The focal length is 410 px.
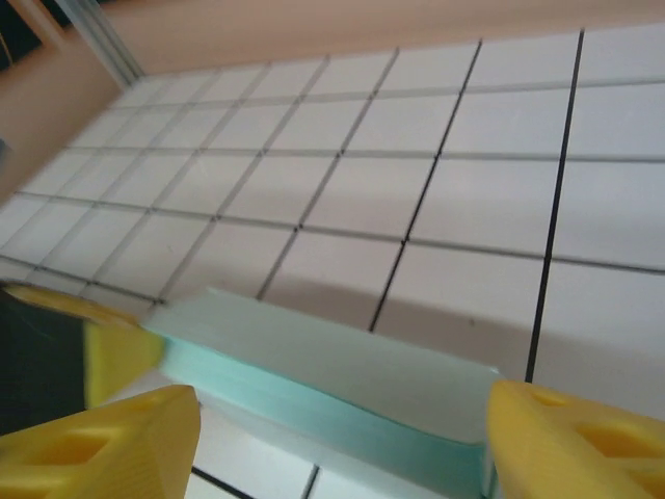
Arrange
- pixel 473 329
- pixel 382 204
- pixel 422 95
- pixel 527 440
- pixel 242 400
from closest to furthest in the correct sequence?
pixel 527 440
pixel 242 400
pixel 473 329
pixel 382 204
pixel 422 95

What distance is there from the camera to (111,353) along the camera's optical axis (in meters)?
0.16

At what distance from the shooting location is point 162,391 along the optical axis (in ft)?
0.28

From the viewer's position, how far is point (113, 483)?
0.06 m

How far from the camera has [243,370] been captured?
0.530ft

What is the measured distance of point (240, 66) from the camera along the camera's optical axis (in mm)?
639

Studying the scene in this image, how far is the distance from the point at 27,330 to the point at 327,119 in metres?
0.38

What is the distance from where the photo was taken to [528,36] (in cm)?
44.1

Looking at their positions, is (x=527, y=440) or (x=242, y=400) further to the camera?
(x=242, y=400)

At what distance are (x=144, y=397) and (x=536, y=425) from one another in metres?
0.07

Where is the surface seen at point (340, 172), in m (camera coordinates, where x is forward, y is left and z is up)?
(0.398, -0.008, 0.079)

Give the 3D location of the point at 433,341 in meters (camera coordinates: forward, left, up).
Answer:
(0.261, -0.065, -0.056)

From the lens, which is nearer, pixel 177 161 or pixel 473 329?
pixel 473 329

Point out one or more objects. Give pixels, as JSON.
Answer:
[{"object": "box", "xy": [333, 374]}]

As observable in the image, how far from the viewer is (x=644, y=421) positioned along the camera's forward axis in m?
0.07

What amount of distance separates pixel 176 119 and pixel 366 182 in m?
0.36

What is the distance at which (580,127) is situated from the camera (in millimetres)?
336

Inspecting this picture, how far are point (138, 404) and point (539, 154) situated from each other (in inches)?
13.53
